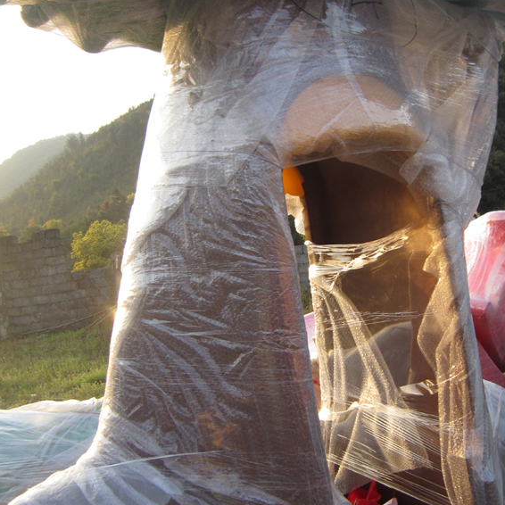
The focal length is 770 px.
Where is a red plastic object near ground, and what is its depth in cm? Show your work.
Location: (498, 279)
Endpoints: (498, 367), (500, 211)
Apparent span = sqrt((500 - 498)^2 + (367 - 211)^2) = 156 px
Real span: about 95.0 cm
Distance = focal length * real span / apparent span = 770 * 95.0 / 156 = 468.9 cm
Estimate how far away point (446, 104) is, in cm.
287.3
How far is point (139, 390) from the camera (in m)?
2.344
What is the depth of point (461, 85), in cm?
293.1
